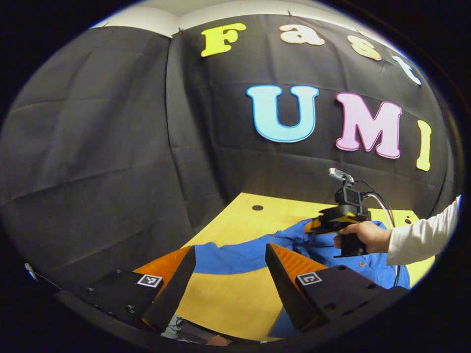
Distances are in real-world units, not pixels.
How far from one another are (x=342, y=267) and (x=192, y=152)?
93.4cm

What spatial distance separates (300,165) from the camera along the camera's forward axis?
740 millimetres

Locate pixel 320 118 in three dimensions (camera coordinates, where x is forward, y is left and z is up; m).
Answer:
(0.612, -0.397, 0.306)

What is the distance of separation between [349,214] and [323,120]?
0.545 metres

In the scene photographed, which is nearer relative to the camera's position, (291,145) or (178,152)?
(291,145)

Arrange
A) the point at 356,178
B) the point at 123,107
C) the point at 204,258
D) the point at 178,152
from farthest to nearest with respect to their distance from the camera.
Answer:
the point at 178,152 > the point at 356,178 > the point at 123,107 > the point at 204,258

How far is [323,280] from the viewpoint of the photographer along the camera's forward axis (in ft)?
0.204

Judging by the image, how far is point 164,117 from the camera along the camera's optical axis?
77.8 cm

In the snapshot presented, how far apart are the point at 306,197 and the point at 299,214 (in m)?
0.170

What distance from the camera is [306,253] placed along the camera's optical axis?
15.94 inches

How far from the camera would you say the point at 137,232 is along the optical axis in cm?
67.9

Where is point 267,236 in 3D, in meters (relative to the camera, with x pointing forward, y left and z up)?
(0.511, -0.116, -0.243)

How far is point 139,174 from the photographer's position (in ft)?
2.290

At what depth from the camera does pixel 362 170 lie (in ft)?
1.965

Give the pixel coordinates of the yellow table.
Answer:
(233, 299)

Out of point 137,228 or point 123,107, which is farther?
point 137,228

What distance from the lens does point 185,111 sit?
820mm

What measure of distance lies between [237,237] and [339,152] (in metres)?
0.630
